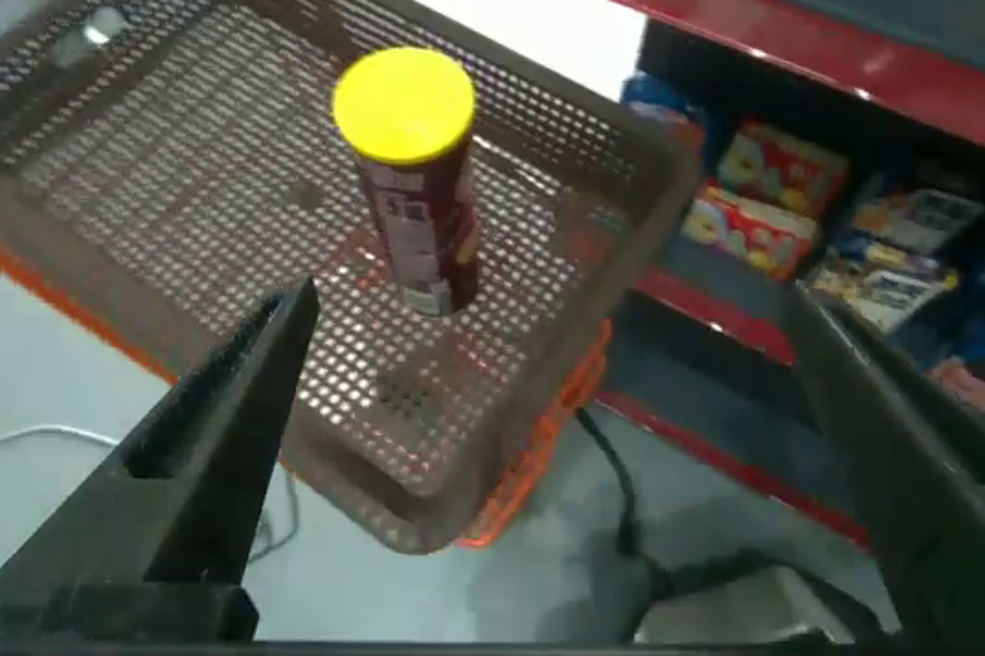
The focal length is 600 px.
Which is the more distant of the perforated basket seen at x=136, y=166 and the yellow lid seen at x=405, y=87?
Answer:
The perforated basket is the farther one.
In the real world, how wide is the yellow lid seen at x=405, y=87?
Answer:
I'd put it at 7.6 centimetres.
